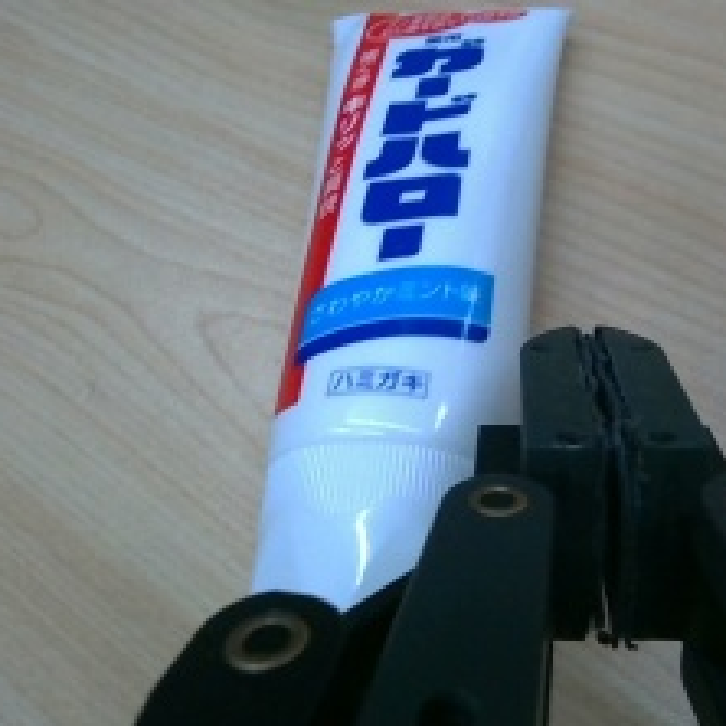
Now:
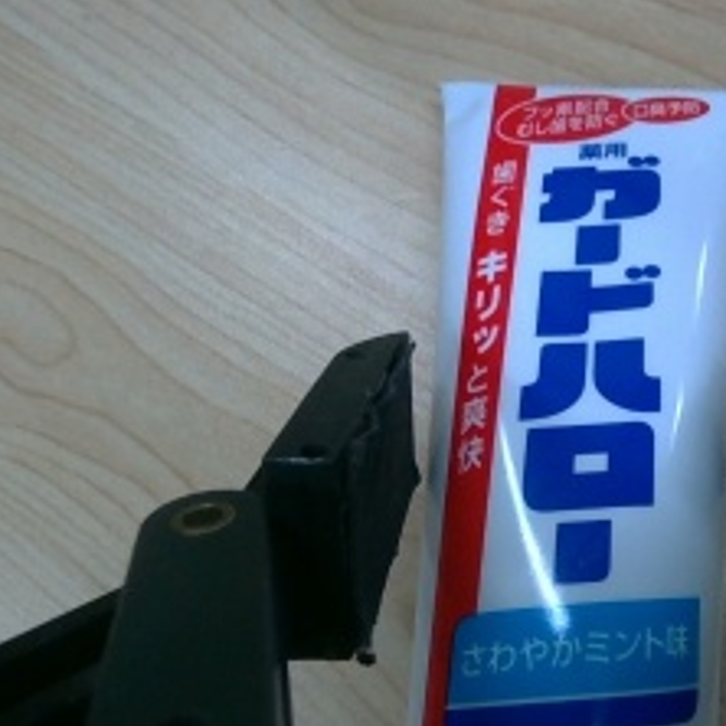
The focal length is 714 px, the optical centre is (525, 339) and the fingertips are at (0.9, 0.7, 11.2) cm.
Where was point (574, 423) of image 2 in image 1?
[404, 176]
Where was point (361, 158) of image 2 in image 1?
[274, 84]
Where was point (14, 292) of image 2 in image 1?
out of view
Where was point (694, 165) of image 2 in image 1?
[512, 41]
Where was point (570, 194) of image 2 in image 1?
[416, 62]
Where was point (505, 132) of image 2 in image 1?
[372, 35]
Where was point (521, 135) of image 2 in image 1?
[384, 36]
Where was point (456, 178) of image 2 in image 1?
[335, 66]
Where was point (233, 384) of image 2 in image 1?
[168, 240]
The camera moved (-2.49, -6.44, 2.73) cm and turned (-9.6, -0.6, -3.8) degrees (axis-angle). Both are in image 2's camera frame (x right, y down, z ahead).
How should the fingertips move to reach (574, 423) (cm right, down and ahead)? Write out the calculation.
Same point in image 1: (404, 176)
Lens distortion: small
Corrected for the turn = (404, 176) rotated by (9.6, 0.6, 3.8) degrees = (421, 36)
Parallax in y = 36 - 423 = -387 px
Pixels from centre = 36 - 339 = -303 px
Depth = (focal length · move down - pixels from centre · move ahead) / parallax = (714 · (-6.44) - (-303) · 2.73) / (-387) = (-4598.16 - (-827.19)) / (-387) = -3770.97 / (-387) = 9.7 cm
Right of the camera = (x - centre x) · depth / focal length = (574 - 525) · 9.7 / 714 = 0.7 cm
Down from the camera = (y - centre y) · depth / focal length = (423 - 339) · 9.7 / 714 = 1.1 cm
From the fingertips = (right, down, depth) - fingertips = (0.7, 1.1, 9.7) - (0.9, 0.7, 11.2) = (-0.2, 0.4, -1.5) cm
If I closed now, would that point be between the fingertips? yes
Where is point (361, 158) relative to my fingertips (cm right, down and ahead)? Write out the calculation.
Same point in image 1: (274, 84)
Lens distortion: small
Corrected for the turn = (274, 84) rotated by (9.6, 0.6, 3.8) degrees = (285, -77)
Parallax in y = -77 - 158 = -235 px
Pixels from centre = -77 - 339 = -416 px
Depth = (focal length · move down - pixels from centre · move ahead) / parallax = (714 · (-6.44) - (-416) · 2.73) / (-235) = (-4598.16 - (-1135.68)) / (-235) = -3462.48 / (-235) = 14.7 cm
Right of the camera = (x - centre x) · depth / focal length = (361 - 525) · 14.7 / 714 = -3.4 cm
Down from the camera = (y - centre y) · depth / focal length = (158 - 339) · 14.7 / 714 = -3.7 cm
From the fingertips = (right, down, depth) - fingertips = (-3.4, -3.7, 14.7) - (0.9, 0.7, 11.2) = (-4.3, -4.4, 3.5) cm
If I closed now, would that point be between the fingertips? no
